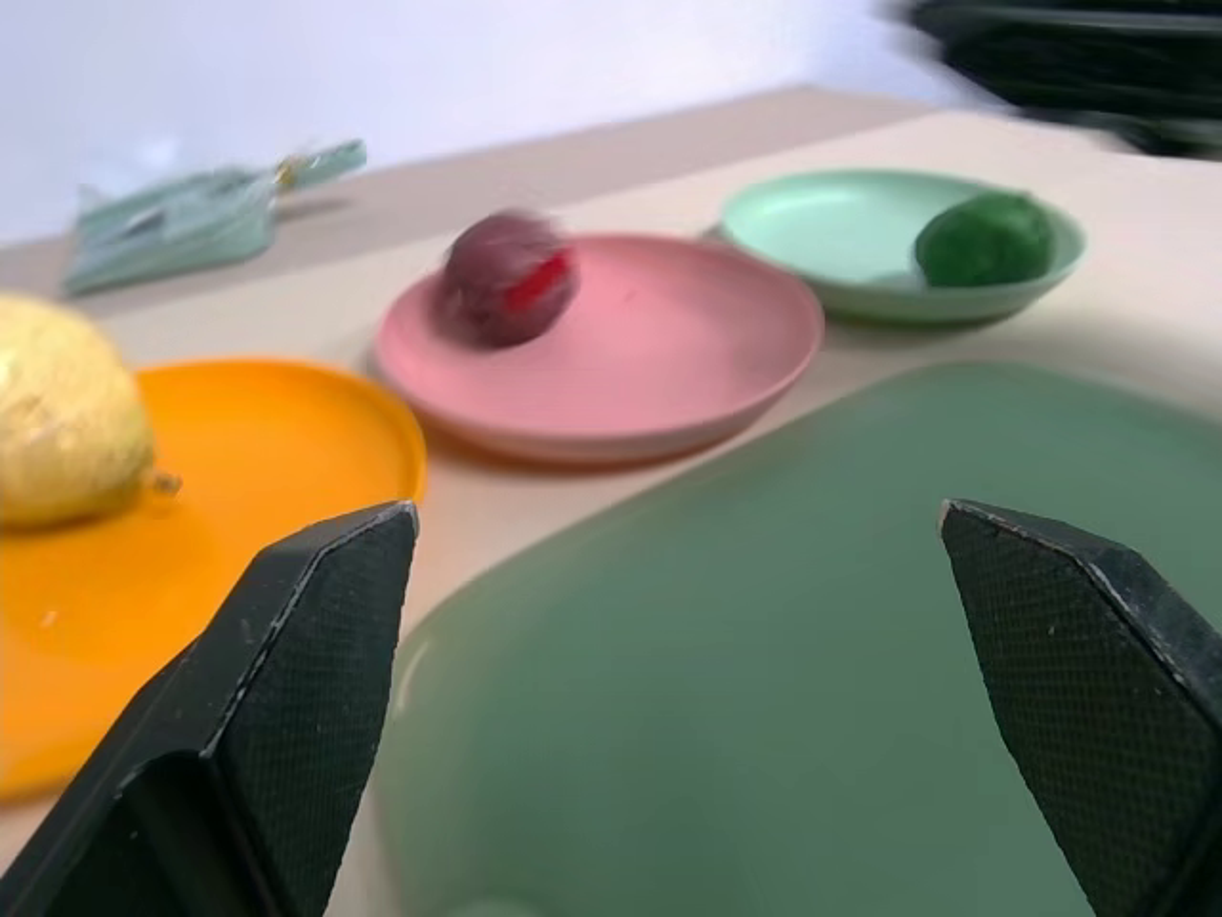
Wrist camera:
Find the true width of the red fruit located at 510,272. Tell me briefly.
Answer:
roughly 6.3 cm
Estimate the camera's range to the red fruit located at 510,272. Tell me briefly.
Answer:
Approximately 33.6 cm.
